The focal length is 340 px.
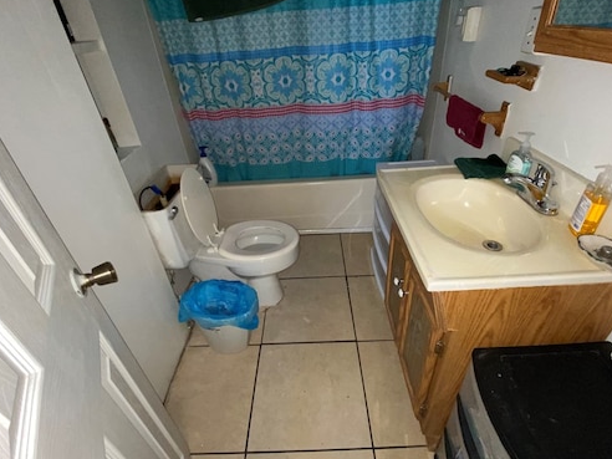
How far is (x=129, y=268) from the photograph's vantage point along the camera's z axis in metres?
1.32

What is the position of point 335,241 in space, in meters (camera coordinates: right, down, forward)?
(0.22, 0.09, 2.47)

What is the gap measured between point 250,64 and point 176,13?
0.45 m

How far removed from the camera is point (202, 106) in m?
2.16

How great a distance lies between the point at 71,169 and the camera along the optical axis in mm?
1038

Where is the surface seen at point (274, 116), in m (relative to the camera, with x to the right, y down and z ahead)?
(-0.20, -0.72, 2.19)

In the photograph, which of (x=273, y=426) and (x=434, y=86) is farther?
(x=434, y=86)

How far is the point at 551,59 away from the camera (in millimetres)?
1083

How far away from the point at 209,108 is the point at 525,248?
6.29 feet

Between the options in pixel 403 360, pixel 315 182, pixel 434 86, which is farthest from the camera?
pixel 315 182

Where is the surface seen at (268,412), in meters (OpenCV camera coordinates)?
(-0.16, 0.79, 1.44)

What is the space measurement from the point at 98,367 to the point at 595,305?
47.4 inches

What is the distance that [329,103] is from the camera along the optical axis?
213cm

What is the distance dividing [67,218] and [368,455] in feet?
4.36

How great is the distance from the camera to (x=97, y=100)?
1.53 m

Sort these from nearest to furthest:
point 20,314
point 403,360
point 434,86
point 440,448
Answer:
point 20,314 < point 440,448 < point 403,360 < point 434,86

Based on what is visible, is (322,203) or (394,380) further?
(322,203)

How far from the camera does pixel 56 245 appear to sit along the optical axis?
664 mm

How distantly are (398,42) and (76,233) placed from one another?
6.08ft

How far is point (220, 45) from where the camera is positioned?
1983 mm

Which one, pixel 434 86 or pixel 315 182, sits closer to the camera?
pixel 434 86

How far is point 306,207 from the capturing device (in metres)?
2.46

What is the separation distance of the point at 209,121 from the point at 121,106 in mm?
690
